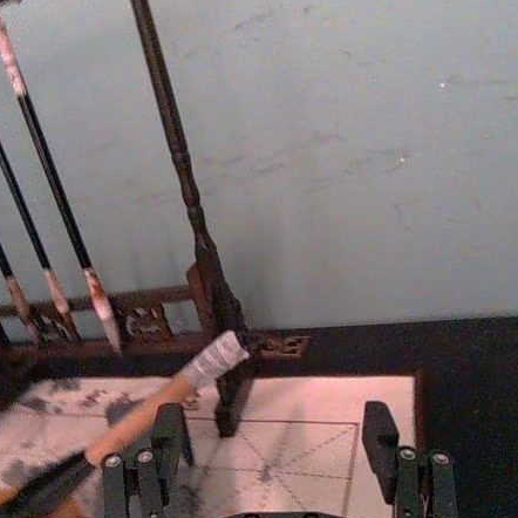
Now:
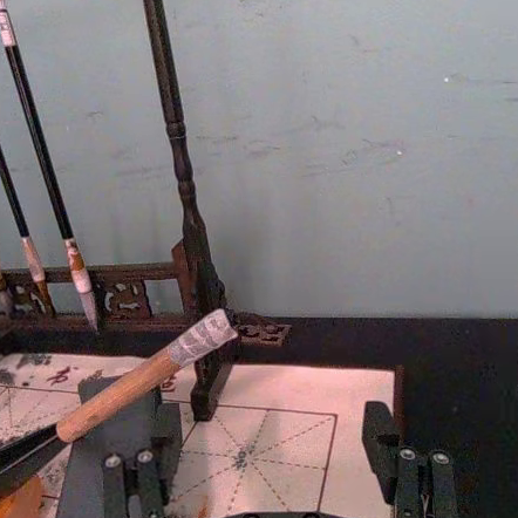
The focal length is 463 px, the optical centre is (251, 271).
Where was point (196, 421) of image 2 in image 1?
[221, 437]
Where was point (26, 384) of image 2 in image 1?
[58, 411]
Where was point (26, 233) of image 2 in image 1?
[47, 265]
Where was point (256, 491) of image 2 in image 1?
[281, 504]
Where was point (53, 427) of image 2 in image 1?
[84, 451]
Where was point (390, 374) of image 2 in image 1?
[409, 379]
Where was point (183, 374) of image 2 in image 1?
[206, 392]
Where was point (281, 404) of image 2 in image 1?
[303, 416]
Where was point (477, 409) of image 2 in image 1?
[498, 410]
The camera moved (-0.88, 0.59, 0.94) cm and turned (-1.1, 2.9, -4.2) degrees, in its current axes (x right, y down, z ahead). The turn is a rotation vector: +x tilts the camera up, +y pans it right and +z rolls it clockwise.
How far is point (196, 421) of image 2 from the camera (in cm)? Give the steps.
Match in image 1: (221, 437)
Lens distortion: small
Without the rotation = (221, 437) rotated by (1.1, -2.9, 4.2) degrees = (186, 424)
Shift in x = 186 − 196 = -10 px
Pixels from centre = 186 − 251 = -65 px
Depth = (focal length × move right − pixels from centre × move ahead) / shift = (463 × (-0.88) − (-65) × 0.94) / (-10) = (-407.44 − (-61.1)) / (-10) = -346.34 / (-10) = 34.6 cm
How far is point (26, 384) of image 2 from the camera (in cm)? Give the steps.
Match in image 1: (58, 411)
Lens distortion: small
Without the rotation = (58, 411) rotated by (1.1, -2.9, 4.2) degrees = (21, 389)
Shift in x = 21 − 26 = -5 px, too small to triangulate
Depth by eye ≈ 41.9 cm
